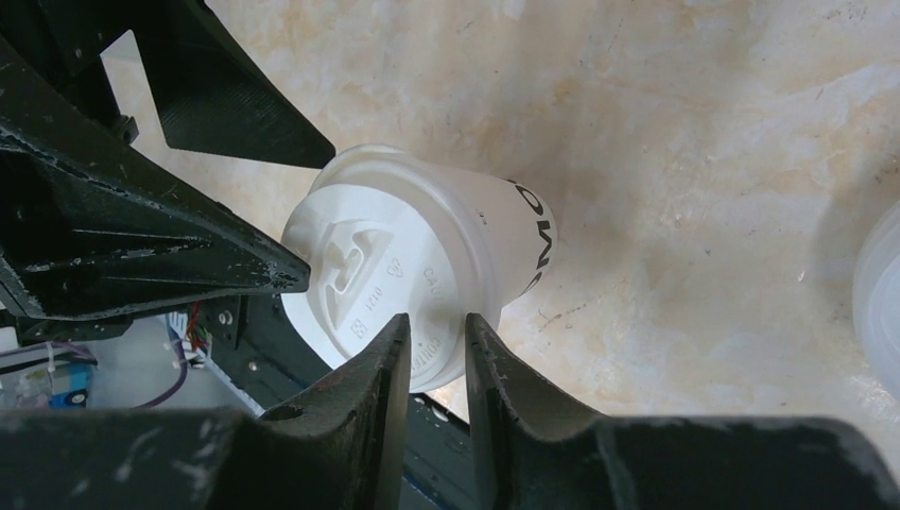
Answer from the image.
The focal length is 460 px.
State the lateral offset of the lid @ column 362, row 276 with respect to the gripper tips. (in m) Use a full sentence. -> Laterally, the lid @ column 362, row 276 lies away from the gripper tips by 0.027 m left.
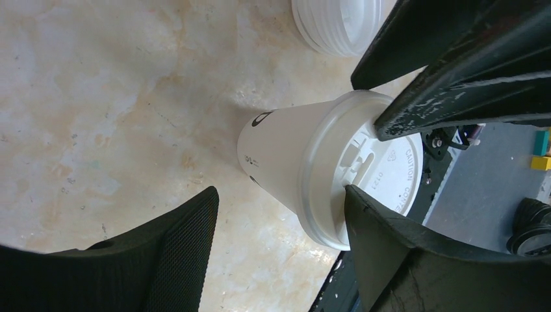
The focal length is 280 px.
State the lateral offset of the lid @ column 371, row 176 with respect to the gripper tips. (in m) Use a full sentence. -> Laterally, the lid @ column 371, row 176 lies away from the gripper tips by 0.048 m right.
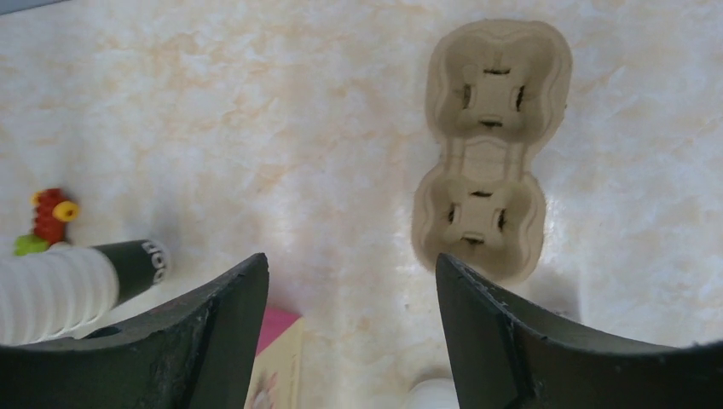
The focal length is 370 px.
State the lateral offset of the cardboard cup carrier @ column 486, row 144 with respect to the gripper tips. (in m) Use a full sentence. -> Laterally, the cardboard cup carrier @ column 486, row 144 lies away from the gripper tips by 0.105 m right.
